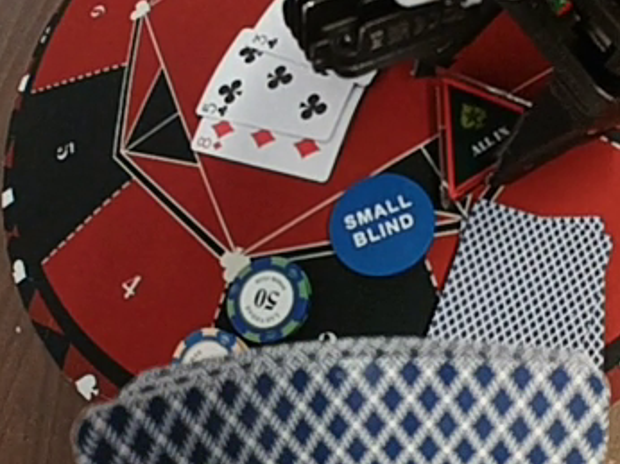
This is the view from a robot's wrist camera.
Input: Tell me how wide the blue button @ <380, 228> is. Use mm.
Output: approximately 47 mm
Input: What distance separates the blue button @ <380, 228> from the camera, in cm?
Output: approximately 26.8 cm
